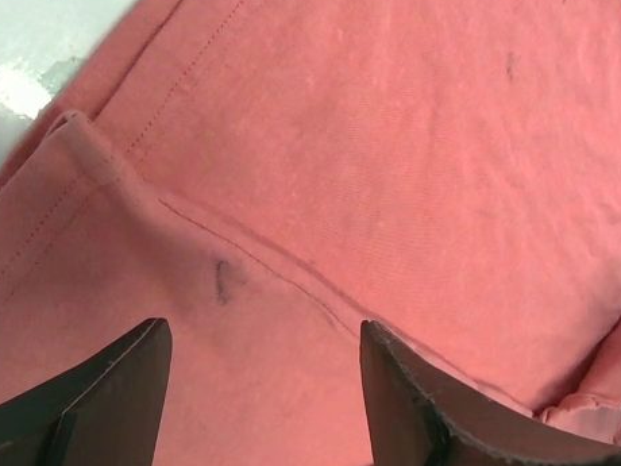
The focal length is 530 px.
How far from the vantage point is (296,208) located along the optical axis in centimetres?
21.2

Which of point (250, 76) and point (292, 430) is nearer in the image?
point (250, 76)

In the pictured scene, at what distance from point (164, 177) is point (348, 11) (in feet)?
0.32

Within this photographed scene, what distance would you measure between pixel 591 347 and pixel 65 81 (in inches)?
16.81

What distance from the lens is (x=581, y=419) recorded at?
0.43 metres

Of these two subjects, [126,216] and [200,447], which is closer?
[126,216]

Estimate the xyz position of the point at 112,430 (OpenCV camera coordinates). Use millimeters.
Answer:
(-37, 37, 96)

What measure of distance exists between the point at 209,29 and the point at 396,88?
0.09 m

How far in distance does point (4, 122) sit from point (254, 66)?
0.08 metres

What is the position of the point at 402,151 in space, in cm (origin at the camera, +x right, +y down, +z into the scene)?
(4.2, -3.6, 24.0)

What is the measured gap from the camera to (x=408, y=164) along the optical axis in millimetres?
244

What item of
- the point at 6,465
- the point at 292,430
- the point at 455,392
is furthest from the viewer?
the point at 292,430

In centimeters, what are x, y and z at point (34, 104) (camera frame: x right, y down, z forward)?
(-7.8, -3.6, 14.6)

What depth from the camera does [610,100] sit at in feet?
1.12

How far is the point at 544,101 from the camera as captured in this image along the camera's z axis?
0.975 ft

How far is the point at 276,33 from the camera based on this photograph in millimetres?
187

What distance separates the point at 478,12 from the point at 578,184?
0.502 feet

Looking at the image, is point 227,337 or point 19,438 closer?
point 19,438

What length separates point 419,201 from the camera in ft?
0.84

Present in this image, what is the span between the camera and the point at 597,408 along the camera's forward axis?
17.17 inches

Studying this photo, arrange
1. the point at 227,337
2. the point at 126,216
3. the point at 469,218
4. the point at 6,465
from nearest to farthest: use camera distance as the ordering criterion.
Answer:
the point at 6,465, the point at 126,216, the point at 227,337, the point at 469,218

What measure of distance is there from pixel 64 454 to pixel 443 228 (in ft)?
0.74

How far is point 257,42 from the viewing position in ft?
0.60
